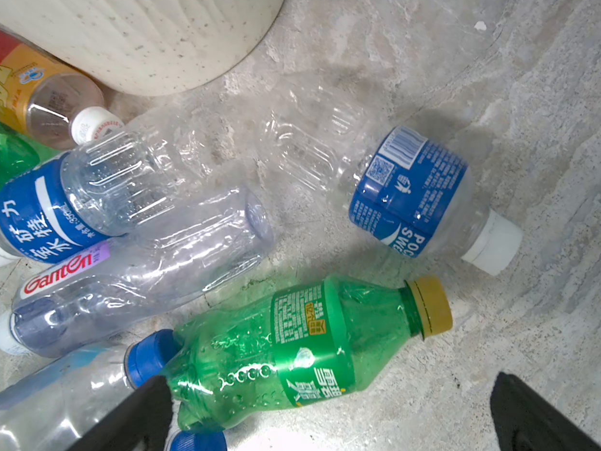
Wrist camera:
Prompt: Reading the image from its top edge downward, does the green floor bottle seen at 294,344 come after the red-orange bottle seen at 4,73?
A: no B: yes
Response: B

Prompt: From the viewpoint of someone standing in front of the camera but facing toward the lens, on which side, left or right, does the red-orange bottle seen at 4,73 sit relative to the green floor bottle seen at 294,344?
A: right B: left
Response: A

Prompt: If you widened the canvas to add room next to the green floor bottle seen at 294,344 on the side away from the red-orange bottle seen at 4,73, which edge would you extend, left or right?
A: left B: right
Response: B

